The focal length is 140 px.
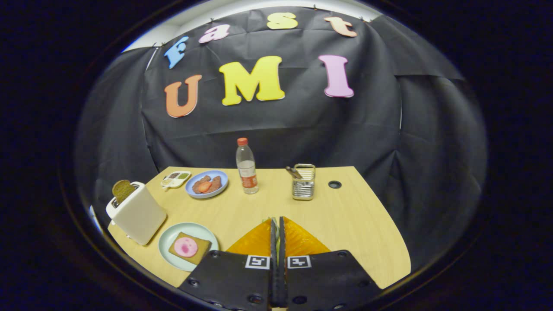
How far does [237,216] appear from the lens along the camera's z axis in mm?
399

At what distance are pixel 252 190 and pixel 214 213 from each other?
0.597 feet

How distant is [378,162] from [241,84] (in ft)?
3.318

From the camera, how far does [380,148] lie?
70.3 cm

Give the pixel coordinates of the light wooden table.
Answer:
[354, 224]

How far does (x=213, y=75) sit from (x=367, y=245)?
3.702 ft

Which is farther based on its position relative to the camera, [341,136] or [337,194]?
[341,136]

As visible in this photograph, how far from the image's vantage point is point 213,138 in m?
0.794

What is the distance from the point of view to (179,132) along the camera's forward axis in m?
0.756

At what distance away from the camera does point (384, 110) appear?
0.604 meters

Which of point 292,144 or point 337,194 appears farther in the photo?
point 292,144

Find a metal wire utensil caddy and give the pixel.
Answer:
(303, 181)

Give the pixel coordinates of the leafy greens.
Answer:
[277,233]

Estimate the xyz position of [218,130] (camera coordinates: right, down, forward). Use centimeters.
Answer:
(-38.0, -19.7, 77.5)

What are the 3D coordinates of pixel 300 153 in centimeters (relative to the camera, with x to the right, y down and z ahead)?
(11.9, -3.2, 81.5)

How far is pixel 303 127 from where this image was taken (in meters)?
0.748

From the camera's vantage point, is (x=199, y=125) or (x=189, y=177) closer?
(x=189, y=177)

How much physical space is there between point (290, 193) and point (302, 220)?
0.158 meters

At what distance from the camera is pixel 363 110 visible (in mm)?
653

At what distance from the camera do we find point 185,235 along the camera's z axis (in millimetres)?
268
